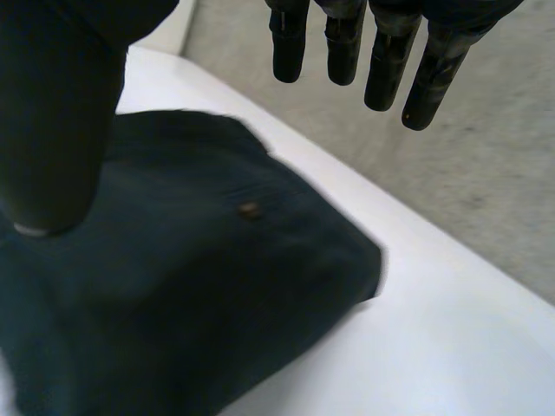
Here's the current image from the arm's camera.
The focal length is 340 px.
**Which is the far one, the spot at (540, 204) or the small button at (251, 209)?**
spot at (540, 204)

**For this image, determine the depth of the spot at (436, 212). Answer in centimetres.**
61.1

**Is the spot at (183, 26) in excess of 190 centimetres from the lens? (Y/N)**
N

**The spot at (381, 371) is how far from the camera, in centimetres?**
25.3

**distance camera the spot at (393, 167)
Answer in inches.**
25.4

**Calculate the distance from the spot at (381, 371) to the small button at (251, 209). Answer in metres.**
0.155

